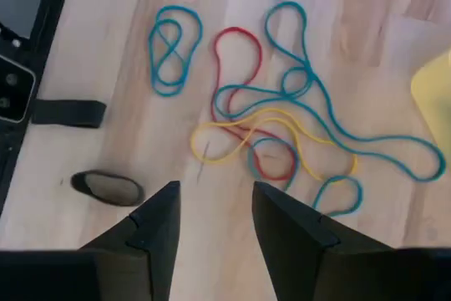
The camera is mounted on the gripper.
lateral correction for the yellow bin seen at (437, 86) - right by 16.0 cm
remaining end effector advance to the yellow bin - 9.9 cm
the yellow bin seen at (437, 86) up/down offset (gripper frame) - up by 3.0 cm
